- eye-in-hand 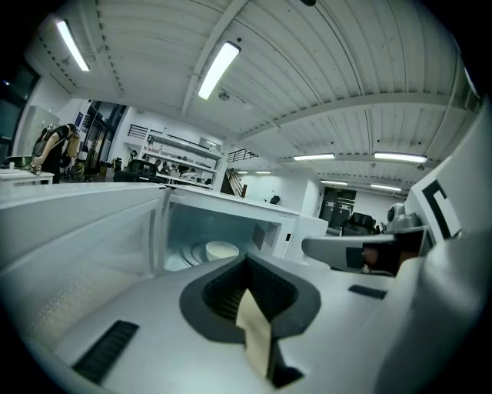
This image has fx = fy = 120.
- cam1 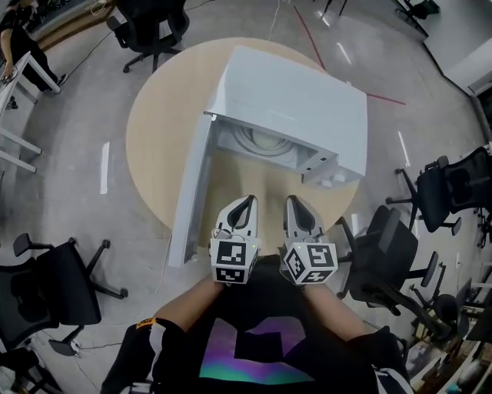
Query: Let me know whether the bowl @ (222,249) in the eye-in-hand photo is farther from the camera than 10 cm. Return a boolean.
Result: True
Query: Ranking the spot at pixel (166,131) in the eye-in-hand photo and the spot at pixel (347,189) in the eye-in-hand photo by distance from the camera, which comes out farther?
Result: spot at pixel (347,189) in the eye-in-hand photo
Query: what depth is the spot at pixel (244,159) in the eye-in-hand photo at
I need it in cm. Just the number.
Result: 528
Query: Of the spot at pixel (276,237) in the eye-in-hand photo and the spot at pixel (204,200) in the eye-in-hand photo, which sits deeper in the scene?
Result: spot at pixel (276,237) in the eye-in-hand photo
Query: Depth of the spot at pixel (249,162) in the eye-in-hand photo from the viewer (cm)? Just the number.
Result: 531
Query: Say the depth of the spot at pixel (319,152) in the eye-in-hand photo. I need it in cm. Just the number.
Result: 340
